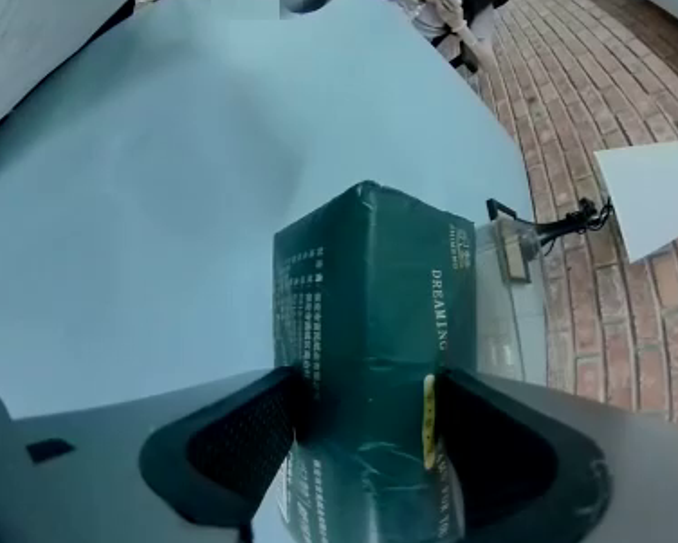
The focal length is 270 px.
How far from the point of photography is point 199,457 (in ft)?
0.161

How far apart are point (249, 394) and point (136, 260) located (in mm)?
139

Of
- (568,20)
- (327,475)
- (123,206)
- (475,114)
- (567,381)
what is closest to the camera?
(327,475)

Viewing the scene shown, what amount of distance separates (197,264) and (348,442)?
151 millimetres

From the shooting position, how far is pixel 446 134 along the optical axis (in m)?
0.410

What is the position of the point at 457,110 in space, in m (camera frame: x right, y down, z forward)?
(0.236, -0.325, 0.466)

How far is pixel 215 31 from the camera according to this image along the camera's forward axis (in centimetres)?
20.6

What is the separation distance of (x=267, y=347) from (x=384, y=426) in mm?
134

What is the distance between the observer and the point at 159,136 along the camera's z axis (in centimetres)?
17.3

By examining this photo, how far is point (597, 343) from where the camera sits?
386 millimetres

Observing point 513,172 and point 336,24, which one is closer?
point 336,24

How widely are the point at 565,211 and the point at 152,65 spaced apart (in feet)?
2.616

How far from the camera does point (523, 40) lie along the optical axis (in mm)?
829

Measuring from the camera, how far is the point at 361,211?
83 millimetres

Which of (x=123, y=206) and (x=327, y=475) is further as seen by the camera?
(x=123, y=206)

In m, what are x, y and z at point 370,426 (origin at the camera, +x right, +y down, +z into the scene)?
(0.008, 0.046, 0.075)

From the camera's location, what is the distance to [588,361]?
0.389m

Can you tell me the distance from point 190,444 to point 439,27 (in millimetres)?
1261

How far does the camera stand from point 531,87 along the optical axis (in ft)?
2.390

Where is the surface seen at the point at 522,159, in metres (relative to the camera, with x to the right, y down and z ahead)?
(0.543, -0.329, 0.665)

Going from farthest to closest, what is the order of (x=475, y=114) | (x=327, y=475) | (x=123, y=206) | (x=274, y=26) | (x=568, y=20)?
(x=568, y=20)
(x=475, y=114)
(x=274, y=26)
(x=123, y=206)
(x=327, y=475)

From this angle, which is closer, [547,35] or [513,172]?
[513,172]

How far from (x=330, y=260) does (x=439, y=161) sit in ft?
1.186
